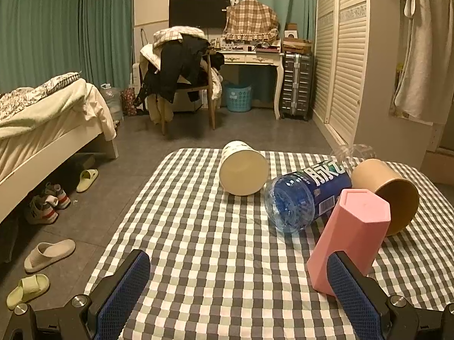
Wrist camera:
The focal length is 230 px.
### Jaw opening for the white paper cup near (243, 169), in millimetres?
around 71 millimetres

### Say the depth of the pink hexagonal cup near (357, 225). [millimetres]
around 162 millimetres

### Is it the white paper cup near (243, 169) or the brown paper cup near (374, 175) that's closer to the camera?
the brown paper cup

